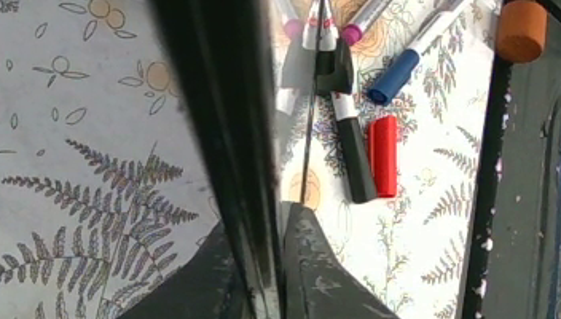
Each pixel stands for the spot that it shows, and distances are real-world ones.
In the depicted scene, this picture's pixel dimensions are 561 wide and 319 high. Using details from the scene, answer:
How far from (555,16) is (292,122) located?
26.6 centimetres

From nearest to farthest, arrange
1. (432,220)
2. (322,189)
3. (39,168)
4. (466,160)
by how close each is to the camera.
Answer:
(39,168) < (322,189) < (432,220) < (466,160)

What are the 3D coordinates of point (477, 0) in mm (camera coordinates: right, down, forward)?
(127, -102, 438)

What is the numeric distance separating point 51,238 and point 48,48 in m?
0.07

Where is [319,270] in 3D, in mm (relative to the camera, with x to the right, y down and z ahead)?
(6, 16, 102)

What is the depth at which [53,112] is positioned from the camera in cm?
25.6

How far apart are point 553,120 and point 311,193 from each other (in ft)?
0.72

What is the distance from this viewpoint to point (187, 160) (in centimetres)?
28.6

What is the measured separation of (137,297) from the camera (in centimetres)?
26.1

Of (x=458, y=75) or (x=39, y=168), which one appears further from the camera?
(x=458, y=75)

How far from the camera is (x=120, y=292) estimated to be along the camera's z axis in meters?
0.26

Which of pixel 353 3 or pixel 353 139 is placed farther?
pixel 353 3

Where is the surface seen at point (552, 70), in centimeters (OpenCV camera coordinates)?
(18.6, -6.1, 46.7)

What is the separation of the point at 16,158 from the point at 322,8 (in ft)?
0.58

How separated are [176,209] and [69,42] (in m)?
0.08

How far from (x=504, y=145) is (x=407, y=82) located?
3.35 inches

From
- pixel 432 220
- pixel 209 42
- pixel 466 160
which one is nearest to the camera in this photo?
pixel 209 42

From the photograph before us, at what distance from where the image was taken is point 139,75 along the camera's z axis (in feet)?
0.92

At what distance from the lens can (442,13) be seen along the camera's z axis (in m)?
0.40

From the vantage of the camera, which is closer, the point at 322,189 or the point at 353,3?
the point at 322,189

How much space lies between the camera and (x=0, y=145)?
24.2 cm

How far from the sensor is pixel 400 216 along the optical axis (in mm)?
353

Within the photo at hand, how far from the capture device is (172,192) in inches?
10.98
